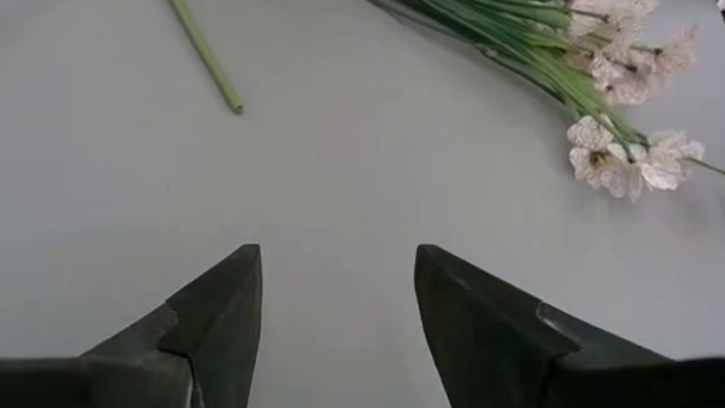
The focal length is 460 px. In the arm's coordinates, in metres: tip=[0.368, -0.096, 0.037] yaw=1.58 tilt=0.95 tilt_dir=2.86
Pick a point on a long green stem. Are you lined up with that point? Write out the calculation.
Long green stem: at (185, 20)
Where the gripper would land, going straight down: (286, 310)
Error right in the image ≈ -0.045 m
Error up in the image ≈ 0.107 m
Image right, in the arm's axes = (cos(yaw), sin(yaw)) = (cos(1.58), sin(1.58)) = (-0.009, 1.000)
Image up, in the arm's axes = (-sin(yaw), cos(yaw)) = (-1.000, -0.009)
Move = error right × image right + error up × image up = -0.045 × (-0.009, 1.000) + 0.107 × (-1.000, -0.009) = (-0.107, -0.046) m
Goal = tip + move = (0.368, -0.096) + (-0.107, -0.046) = (0.261, -0.142) m
Length of the move = √((-0.107)² + (-0.046)²) = 0.116 m
Lined up (within 0.02 m)? 0.116 ≥ 0.02, so no
